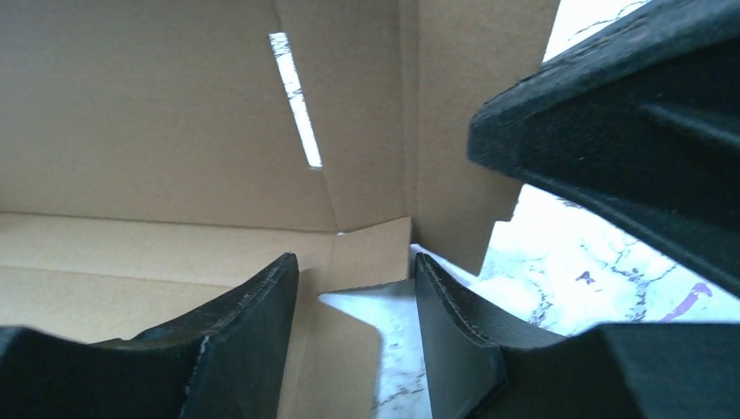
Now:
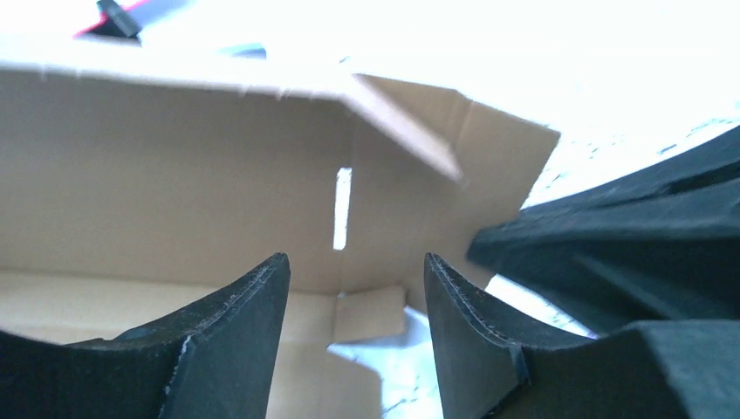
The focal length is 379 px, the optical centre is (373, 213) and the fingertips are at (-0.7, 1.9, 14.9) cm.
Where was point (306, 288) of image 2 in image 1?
[290, 229]
